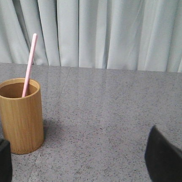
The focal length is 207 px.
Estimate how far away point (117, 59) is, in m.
0.770
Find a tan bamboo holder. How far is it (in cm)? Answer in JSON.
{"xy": [20, 115], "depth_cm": 36.8}
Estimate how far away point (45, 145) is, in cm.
43.5
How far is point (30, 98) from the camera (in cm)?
36.1
